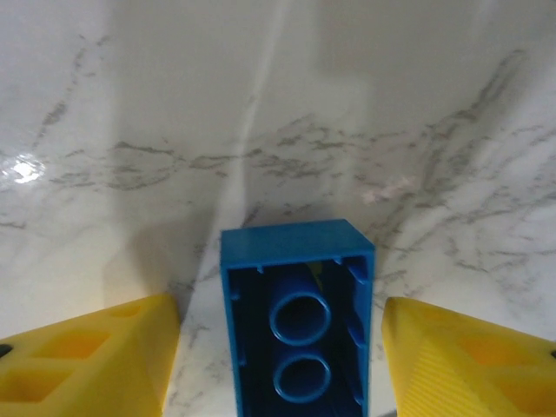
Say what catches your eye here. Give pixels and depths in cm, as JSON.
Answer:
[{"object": "blue lego", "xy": [295, 321], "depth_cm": 7.9}]

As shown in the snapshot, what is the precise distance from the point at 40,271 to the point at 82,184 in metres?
0.025

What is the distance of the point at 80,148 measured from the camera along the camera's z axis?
0.077 m

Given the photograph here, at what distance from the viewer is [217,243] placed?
0.088 m

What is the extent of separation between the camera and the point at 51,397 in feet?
0.169

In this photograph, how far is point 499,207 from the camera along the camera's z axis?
98mm

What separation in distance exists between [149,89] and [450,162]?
78mm

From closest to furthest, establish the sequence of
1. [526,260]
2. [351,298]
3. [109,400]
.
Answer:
[109,400]
[351,298]
[526,260]

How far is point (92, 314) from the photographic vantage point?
0.256 feet

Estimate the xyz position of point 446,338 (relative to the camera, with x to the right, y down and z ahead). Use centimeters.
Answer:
(3.5, 2.7, 6.8)

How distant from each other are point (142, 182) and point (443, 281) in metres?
0.089

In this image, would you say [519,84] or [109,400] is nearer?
[109,400]

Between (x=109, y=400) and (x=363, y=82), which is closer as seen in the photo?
(x=109, y=400)

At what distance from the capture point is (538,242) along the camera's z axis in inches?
4.07

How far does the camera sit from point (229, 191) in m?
0.085

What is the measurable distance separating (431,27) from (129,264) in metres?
0.095

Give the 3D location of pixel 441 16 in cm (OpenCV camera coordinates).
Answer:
(4.0, -4.6, 8.1)

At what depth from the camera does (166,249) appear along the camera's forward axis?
87 millimetres
